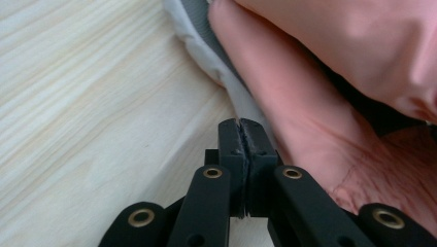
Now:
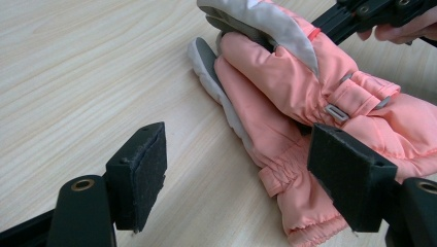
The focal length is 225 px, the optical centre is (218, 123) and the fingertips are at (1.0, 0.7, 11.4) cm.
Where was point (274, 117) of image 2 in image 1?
[326, 104]
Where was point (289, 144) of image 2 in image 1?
[357, 159]
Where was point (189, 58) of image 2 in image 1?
[166, 14]
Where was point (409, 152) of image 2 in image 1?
out of view
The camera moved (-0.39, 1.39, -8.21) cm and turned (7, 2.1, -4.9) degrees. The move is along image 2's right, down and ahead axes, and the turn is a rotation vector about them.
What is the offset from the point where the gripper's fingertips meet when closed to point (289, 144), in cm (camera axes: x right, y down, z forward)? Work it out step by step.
Same point in image 1: (357, 159)
Lens distortion: small
Without the rotation = (357, 159) rotated by (-7, -2.1, 4.9) degrees = (345, 198)
Parallax in x = 345 - 289 = 56 px
Pixels from centre = 345 - 218 = 127 px
Depth = (focal length * move right - pixels from centre * move ahead) / parallax = (225 * (-0.39) - 127 * (-8.21)) / 56 = (-87.75 - (-1042.67)) / 56 = 954.92 / 56 = 17.1 cm
Right of the camera = (x - centre x) * depth / focal length = (289 - 218) * 17.1 / 225 = 5.4 cm
Down from the camera = (y - centre y) * depth / focal length = (144 - 123) * 17.1 / 225 = 1.6 cm
Offset = (right, down, depth) - fingertips = (5.4, 1.6, 17.1) - (1.0, 0.7, 11.4) = (4.4, 0.9, 5.7) cm
If I closed now, would that point be between the fingertips? no
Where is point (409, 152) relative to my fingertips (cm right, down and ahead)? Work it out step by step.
Same point in image 1: out of view, so can't triangulate
Depth ≈ 10.7 cm
Right of the camera = (x - centre x) * depth / focal length = (409 - 218) * 10.7 / 225 = 9.1 cm
Down from the camera = (y - centre y) * depth / focal length = (152 - 123) * 10.7 / 225 = 1.4 cm
Offset = (right, down, depth) - fingertips = (9.1, 1.4, 10.7) - (1.0, 0.7, 11.4) = (8.1, 0.7, -0.7) cm
If I closed now, would that point be between the fingertips? no
